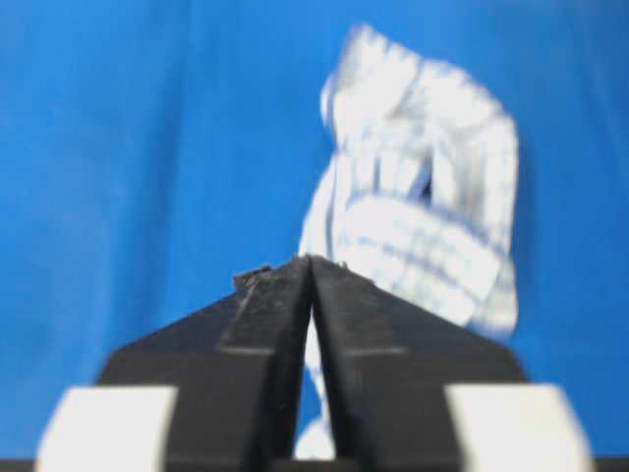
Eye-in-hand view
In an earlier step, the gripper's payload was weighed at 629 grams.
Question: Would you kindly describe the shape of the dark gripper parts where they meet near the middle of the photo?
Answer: They narrow towards a point where they meet.

Question: Tell which is farther away: the spot at [551, 356] or the spot at [227, 108].
Answer: The spot at [227, 108] lies farther out.

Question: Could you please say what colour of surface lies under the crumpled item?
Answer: A blue surface.

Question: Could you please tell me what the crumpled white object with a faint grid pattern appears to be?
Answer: It appears to be a crumpled piece of cloth, such as a towel.

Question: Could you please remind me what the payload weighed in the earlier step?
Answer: 629 grams.

